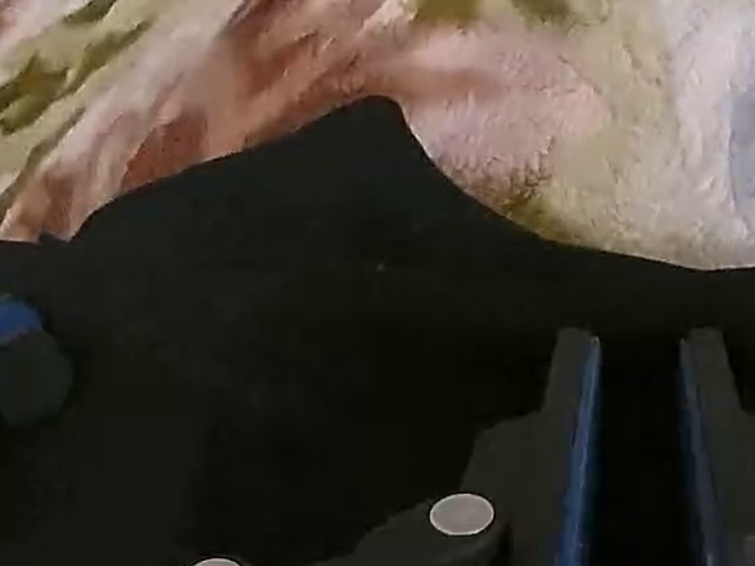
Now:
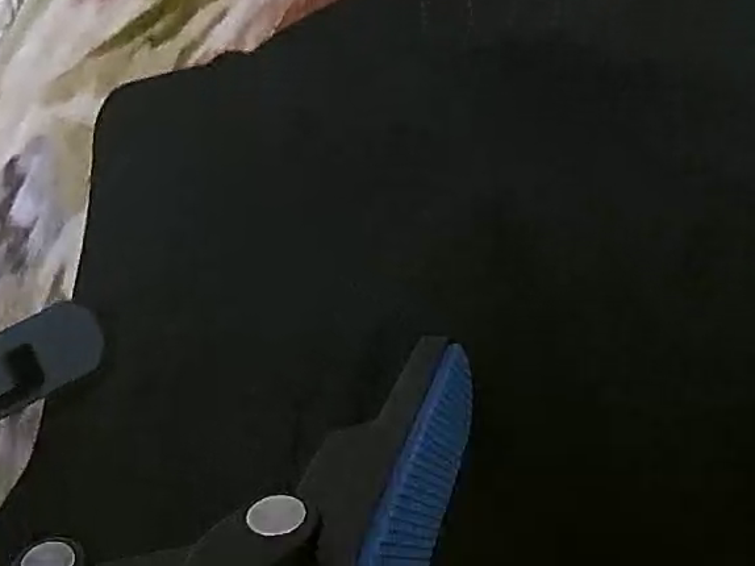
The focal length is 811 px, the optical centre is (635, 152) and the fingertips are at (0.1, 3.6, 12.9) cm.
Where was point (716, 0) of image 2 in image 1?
[685, 312]
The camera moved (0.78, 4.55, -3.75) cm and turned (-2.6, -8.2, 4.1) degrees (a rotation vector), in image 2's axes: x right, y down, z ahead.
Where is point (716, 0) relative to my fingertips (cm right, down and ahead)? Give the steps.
Match in image 1: (685, 312)
Lens distortion: small
Corrected for the turn = (685, 312) rotated by (2.6, 8.2, -4.1) degrees = (813, 269)
Disparity in y = 269 - 0 = 269 px
Pixels from centre = 269 - 152 = 117 px
Depth = (focal length × move down - pixels from centre × move ahead) / disparity = (811 × 4.55 - 117 × (-3.75)) / 269 = (3690.05 - (-438.75)) / 269 = 4128.8 / 269 = 15.3 cm
Right of the camera = (x - centre x) × depth / focal length = (716 - 635) × 15.3 / 811 = 1.5 cm
Down from the camera = (y - centre y) × depth / focal length = (0 - 152) × 15.3 / 811 = -2.9 cm
From the fingertips = (right, down, depth) - fingertips = (1.5, -2.9, 15.3) - (0.1, 3.6, 12.9) = (1.4, -6.5, 2.4) cm
Would closing now pinch that exact spot? no
